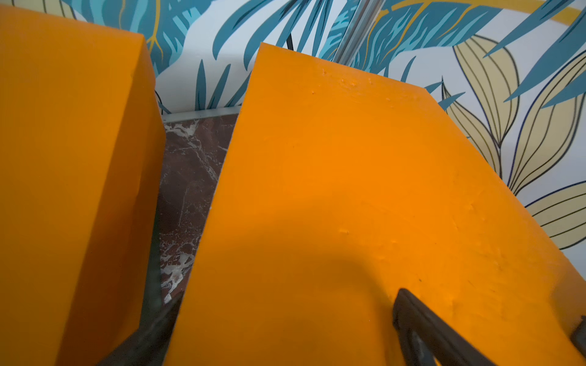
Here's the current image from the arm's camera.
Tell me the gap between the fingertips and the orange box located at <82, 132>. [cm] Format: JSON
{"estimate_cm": 14.3}
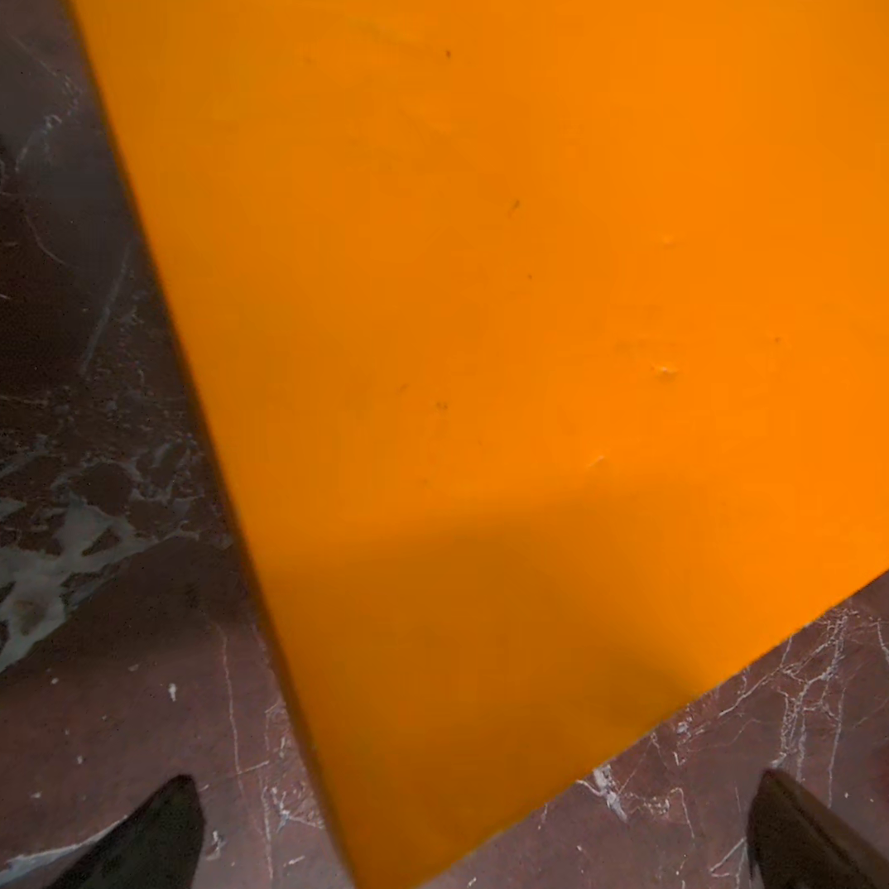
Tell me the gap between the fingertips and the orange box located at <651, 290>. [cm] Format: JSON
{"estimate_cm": 10.2}
